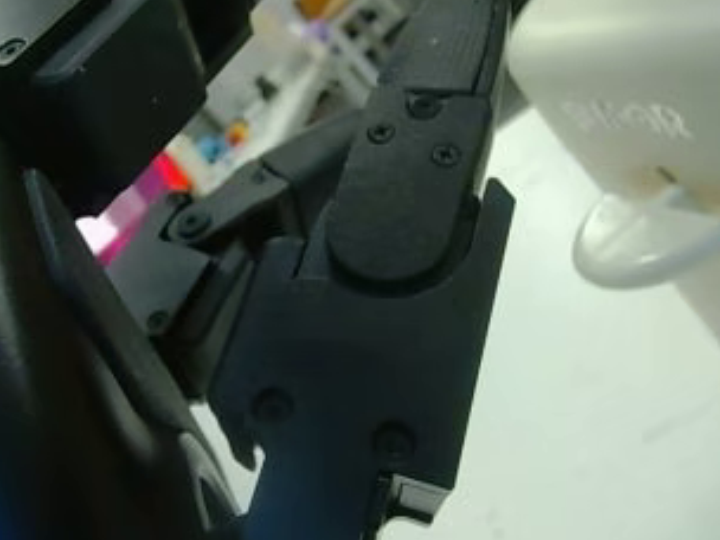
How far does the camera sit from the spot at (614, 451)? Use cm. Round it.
Roughly 31 cm.

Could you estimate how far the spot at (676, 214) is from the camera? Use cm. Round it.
I'd say 15 cm.

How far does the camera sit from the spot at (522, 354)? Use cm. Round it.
About 40 cm.

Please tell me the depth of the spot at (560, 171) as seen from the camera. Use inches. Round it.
Looks like 21 in.

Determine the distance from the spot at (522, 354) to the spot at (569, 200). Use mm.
The distance is about 142 mm.

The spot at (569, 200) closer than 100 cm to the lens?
Yes.

